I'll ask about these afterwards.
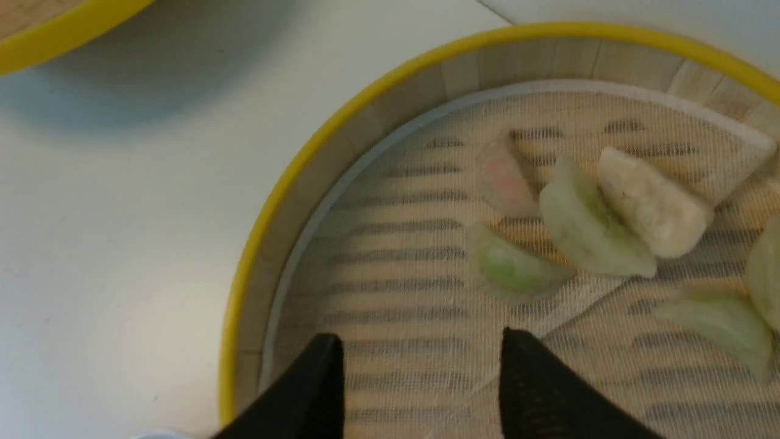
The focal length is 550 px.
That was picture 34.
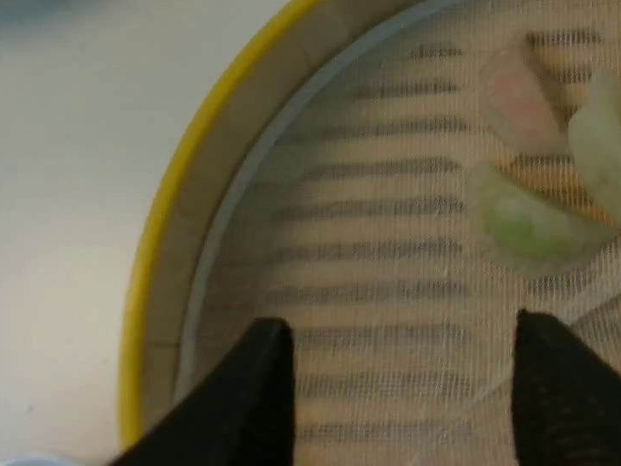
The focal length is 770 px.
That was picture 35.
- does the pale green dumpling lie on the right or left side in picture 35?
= right
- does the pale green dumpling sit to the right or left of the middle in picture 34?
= right
